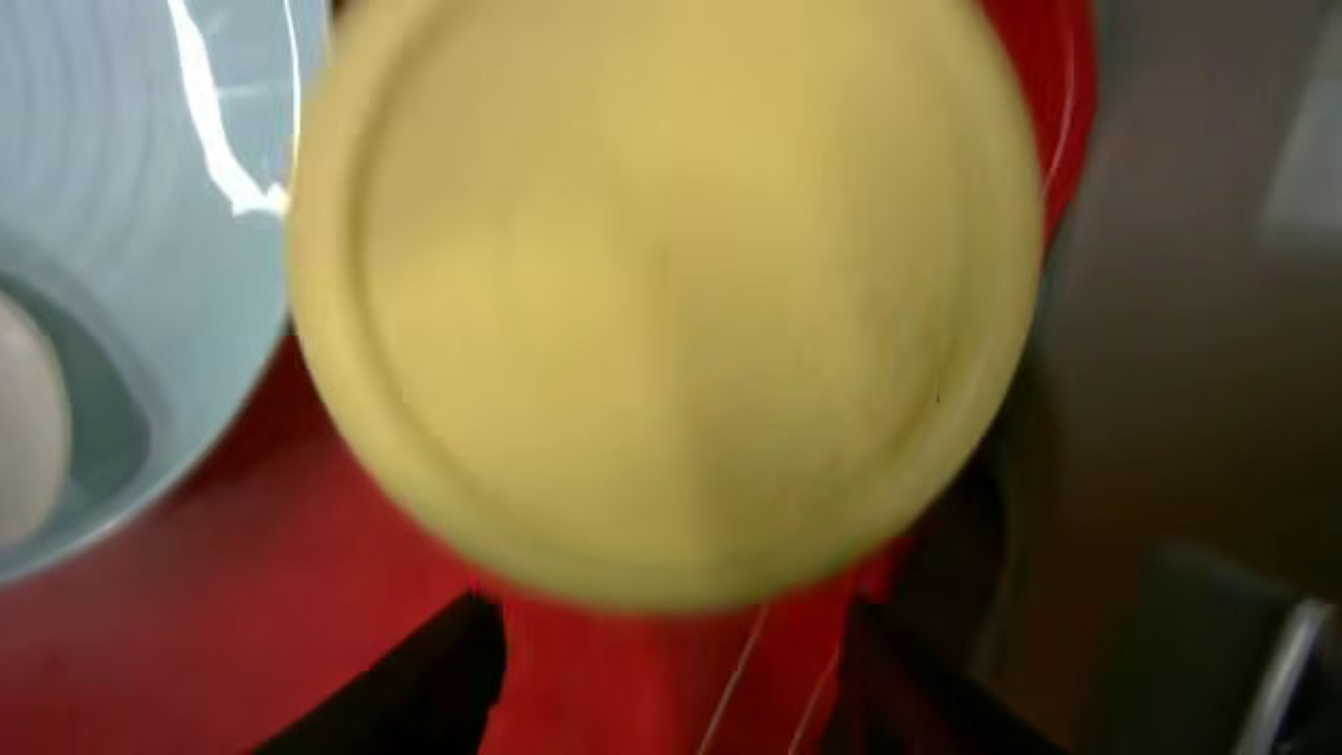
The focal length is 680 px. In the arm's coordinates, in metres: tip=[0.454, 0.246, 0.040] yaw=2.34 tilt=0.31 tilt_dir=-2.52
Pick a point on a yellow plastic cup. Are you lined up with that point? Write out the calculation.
Yellow plastic cup: pixel (667, 217)
Where the gripper would land: (662, 616)
Error right in the image ≈ 0.000 m
Error up in the image ≈ 0.057 m
Image right, in the arm's axes = (cos(yaw), sin(yaw)) = (cos(2.34), sin(2.34)) = (-0.696, 0.718)
Image up, in the arm's axes = (-sin(yaw), cos(yaw)) = (-0.718, -0.696)
Move = error right · image right + error up · image up = 0.000 · (-0.696, 0.718) + 0.057 · (-0.718, -0.696) = (-0.041, -0.040) m
Goal = tip + move = (0.454, 0.246) + (-0.041, -0.040) = (0.413, 0.206) m
Distance to move = √((-0.041)² + (-0.040)²) = 0.057 m
Lined up (within 0.02 m)? 0.057 ≥ 0.02, so no
